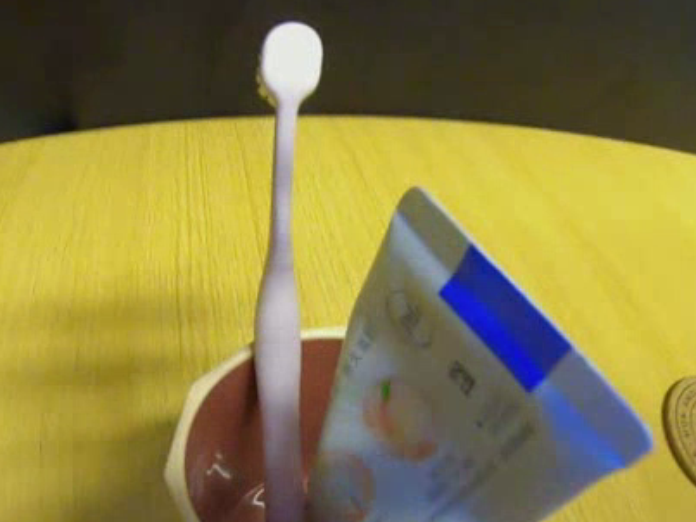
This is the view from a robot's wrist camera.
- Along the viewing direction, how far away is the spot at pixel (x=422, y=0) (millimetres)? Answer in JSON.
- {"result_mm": 350}
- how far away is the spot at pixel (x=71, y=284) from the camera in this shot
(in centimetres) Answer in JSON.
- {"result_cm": 26.0}
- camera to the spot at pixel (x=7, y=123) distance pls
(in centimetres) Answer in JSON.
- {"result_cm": 33.4}
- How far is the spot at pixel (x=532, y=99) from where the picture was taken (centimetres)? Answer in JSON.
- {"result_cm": 45.4}
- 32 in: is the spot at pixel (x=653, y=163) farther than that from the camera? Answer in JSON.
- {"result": false}
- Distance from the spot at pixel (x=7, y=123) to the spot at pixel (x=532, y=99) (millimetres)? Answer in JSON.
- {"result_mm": 415}
